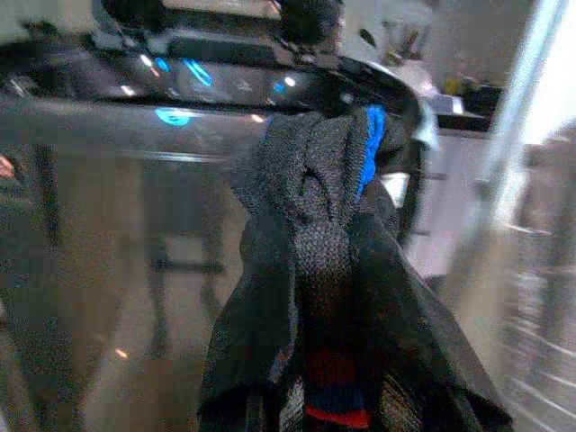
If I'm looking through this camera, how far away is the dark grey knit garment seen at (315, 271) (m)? 0.077 meters from the camera.
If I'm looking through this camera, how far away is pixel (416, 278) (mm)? That's 67 millimeters.
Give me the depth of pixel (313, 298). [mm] Maybe 77 millimeters.
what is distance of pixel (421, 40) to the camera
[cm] Estimated at 109.7 centimeters.
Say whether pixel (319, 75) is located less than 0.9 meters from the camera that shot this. yes
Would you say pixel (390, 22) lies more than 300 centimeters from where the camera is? no
